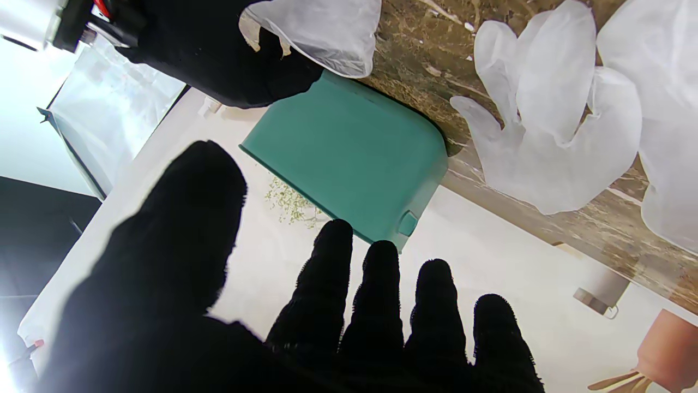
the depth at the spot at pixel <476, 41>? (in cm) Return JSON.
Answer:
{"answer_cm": 17.2}
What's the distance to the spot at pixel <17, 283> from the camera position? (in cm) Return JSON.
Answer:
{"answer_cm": 234.4}
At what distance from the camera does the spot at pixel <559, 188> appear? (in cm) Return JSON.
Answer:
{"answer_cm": 22.1}
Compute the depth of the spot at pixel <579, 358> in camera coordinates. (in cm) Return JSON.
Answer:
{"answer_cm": 46.6}
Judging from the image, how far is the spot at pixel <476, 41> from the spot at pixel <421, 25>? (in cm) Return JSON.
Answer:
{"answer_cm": 4.4}
